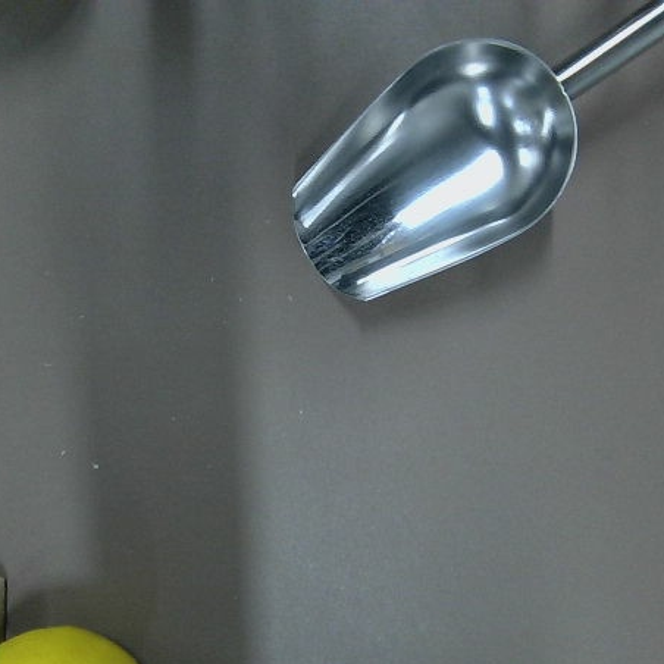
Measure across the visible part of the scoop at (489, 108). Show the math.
Physical span ≈ 9.2 cm
Edge pixels: (432, 51), (566, 185)
Span in the image = √((566 − 432)² + (185 − 51)²) = 190 px
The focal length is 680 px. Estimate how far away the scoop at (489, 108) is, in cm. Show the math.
Depth = focal length × physical span / span in the image = 680 × 9.2 / 190 = 32.9 cm
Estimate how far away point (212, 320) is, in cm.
37.3
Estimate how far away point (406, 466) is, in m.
0.377
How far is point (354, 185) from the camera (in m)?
0.348
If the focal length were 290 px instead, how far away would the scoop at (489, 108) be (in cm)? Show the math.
Depth = focal length × physical span / span in the image = 290 × 9.2 / 190 = 14.0 cm
